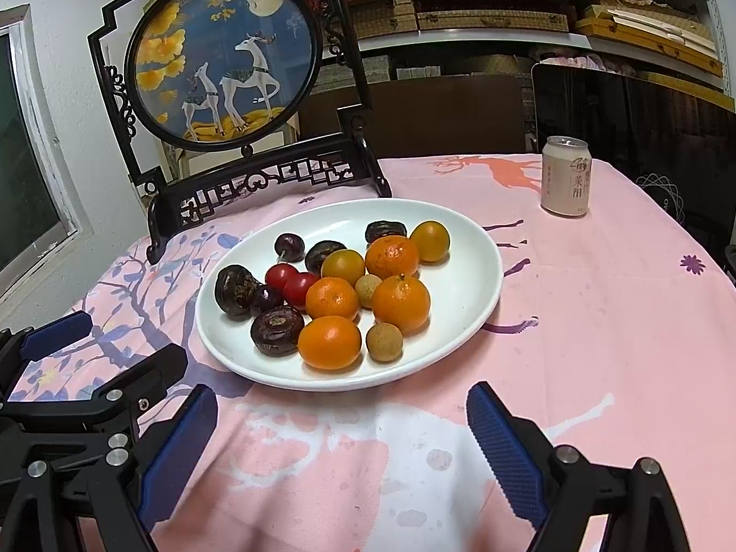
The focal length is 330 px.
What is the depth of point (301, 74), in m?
0.41
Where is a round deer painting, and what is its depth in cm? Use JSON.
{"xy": [221, 56], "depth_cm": 37.1}
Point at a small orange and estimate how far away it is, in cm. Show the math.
Pixel: (329, 342)
Endpoints: (297, 342), (361, 342)
Apparent span = 361 - 297 = 64 px
Physical span ~ 4.0 cm
Depth = focal length * physical span / apparent span = 330 * 4.0 / 64 = 20.6 cm
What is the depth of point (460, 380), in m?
0.20
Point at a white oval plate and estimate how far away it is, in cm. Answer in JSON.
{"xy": [463, 285], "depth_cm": 25.7}
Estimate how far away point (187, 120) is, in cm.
41.6
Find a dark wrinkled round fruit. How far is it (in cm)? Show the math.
Pixel: (275, 331)
Endpoints: (252, 340), (303, 323)
Apparent span = sqrt((303 - 252)**2 + (340 - 323)**2) = 54 px
Physical span ~ 3.9 cm
Depth = focal length * physical span / apparent span = 330 * 3.9 / 54 = 23.8 cm
